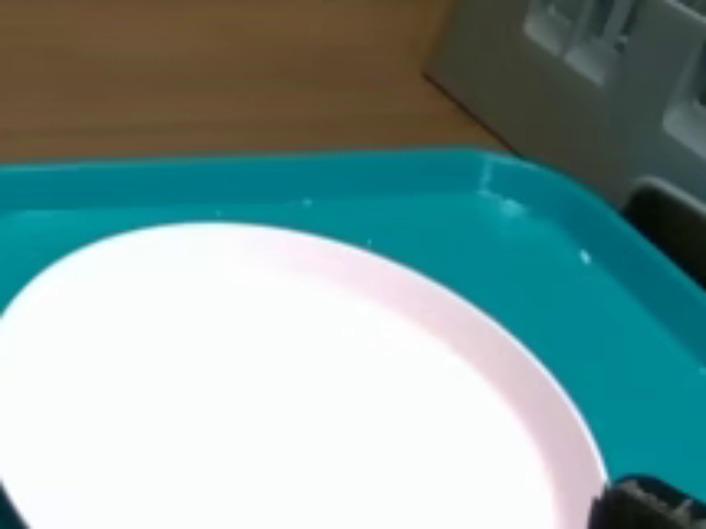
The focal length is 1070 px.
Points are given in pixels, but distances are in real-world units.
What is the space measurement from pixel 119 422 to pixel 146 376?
0.023 meters

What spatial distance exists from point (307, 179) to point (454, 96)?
0.157m

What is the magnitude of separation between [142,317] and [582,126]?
0.846ft

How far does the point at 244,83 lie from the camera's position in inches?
22.03

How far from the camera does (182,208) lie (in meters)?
0.441

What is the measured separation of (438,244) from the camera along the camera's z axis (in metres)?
0.468

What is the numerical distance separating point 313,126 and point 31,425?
0.269 m

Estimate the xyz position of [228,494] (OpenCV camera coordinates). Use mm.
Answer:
(-37, 66, 318)

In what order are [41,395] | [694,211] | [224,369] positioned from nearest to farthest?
1. [41,395]
2. [224,369]
3. [694,211]

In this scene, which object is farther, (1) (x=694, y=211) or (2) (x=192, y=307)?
(1) (x=694, y=211)

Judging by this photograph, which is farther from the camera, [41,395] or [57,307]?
[57,307]

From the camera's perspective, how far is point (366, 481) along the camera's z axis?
0.338 m

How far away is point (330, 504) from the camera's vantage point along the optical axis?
32.7cm

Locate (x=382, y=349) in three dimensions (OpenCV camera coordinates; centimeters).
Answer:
(0.8, 2.9, 38.6)

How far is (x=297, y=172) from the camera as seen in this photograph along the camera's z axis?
1.545ft

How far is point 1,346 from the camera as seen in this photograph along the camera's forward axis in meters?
0.313

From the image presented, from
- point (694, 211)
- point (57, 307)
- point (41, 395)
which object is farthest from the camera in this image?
point (694, 211)

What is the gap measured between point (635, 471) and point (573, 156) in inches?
7.48

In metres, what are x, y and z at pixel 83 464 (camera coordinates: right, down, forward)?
(-0.077, 0.058, 0.306)

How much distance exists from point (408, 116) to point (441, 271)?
14.2 cm

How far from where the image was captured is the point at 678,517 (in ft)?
0.311

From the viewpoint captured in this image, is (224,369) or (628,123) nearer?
(224,369)

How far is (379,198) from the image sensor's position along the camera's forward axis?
0.487 meters
